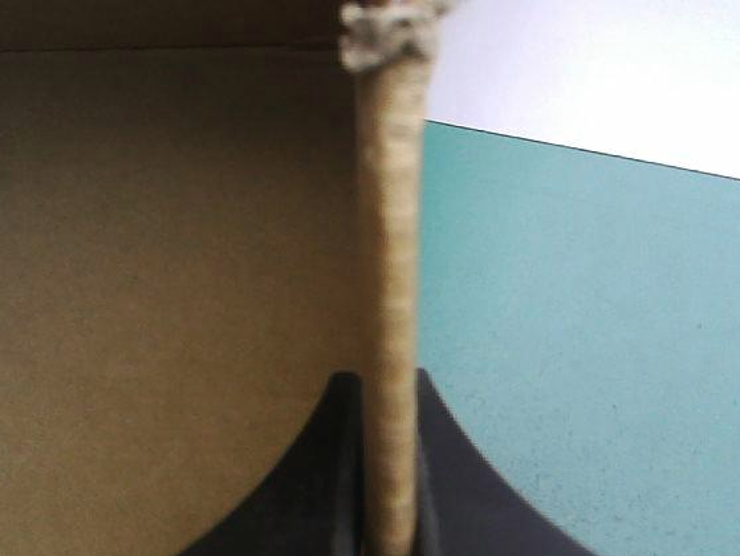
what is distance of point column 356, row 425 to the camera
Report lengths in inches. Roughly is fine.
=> 4 in
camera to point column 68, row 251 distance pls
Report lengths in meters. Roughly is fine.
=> 0.20 m
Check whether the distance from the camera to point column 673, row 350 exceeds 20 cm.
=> yes
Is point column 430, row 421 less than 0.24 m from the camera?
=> yes
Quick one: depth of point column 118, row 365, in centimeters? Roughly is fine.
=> 19 cm
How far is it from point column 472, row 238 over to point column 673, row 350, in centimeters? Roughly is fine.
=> 16 cm
